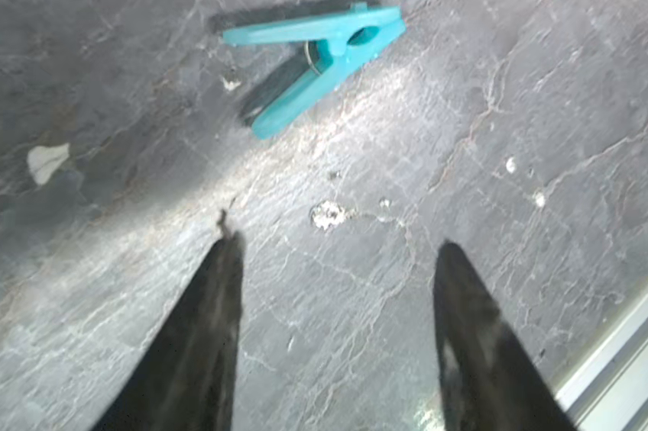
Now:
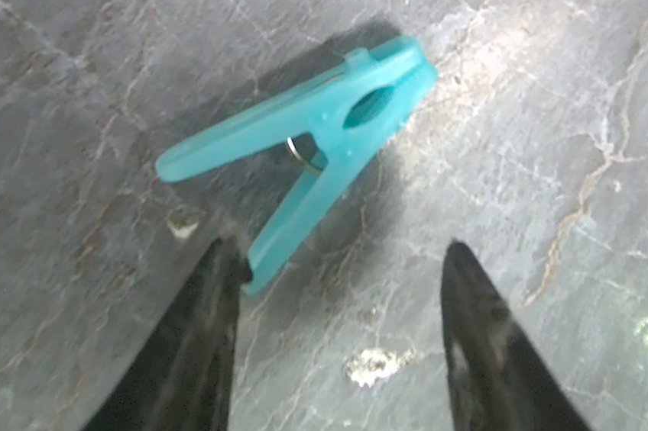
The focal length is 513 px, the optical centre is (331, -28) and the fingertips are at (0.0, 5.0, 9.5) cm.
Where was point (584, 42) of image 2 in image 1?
[488, 28]
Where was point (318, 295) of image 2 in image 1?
[305, 154]
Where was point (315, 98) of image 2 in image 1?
[333, 21]
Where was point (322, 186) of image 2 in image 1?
[324, 79]
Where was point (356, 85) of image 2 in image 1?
[358, 19]
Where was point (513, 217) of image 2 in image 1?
[431, 130]
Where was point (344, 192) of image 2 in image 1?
[336, 86]
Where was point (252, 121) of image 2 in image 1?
[292, 24]
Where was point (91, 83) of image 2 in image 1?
out of view
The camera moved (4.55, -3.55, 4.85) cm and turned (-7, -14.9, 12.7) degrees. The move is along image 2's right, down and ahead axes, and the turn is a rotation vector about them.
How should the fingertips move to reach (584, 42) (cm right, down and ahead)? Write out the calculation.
Match in image 1: (488, 28)
Lens distortion: small
Without the rotation = (488, 28) rotated by (7, 14.9, -12.7) degrees = (652, -88)
Shift in y = -88 - 42 = -130 px
Pixels from centre = -88 - (-28) = -60 px
Depth = (focal length * move down - pixels from centre * move ahead) / shift = (513 * (-3.55) - (-60) * 4.85) / (-130) = (-1821.15 - (-291)) / (-130) = -1530.15 / (-130) = 11.8 cm
Right of the camera = (x - centre x) * depth / focal length = (584 - 331) * 11.8 / 513 = 5.8 cm
Down from the camera = (y - centre y) * depth / focal length = (42 - (-28)) * 11.8 / 513 = 1.6 cm
Offset = (right, down, depth) - fingertips = (5.8, 1.6, 11.8) - (0.0, 5.0, 9.5) = (5.8, -3.4, 2.3) cm
Is that point where the fingertips would close? no
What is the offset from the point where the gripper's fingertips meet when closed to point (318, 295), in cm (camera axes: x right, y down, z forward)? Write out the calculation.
Match in image 1: (305, 154)
Lens distortion: small
Without the rotation = (305, 154) rotated by (7, 14.9, -12.7) degrees = (472, 77)
Shift in y = 77 - 295 = -218 px
Pixels from centre = 77 - (-28) = 105 px
Depth = (focal length * move down - pixels from centre * move ahead) / shift = (513 * (-3.55) - 105 * 4.85) / (-218) = (-1821.15 - 509.25) / (-218) = -2330.4 / (-218) = 10.7 cm
Right of the camera ≈ -0.3 cm
Down from the camera ≈ 6.3 cm
Offset = (right, down, depth) - fingertips = (-0.3, 6.3, 10.7) - (0.0, 5.0, 9.5) = (-0.3, 1.3, 1.2) cm
Is that point where the fingertips would close? maybe
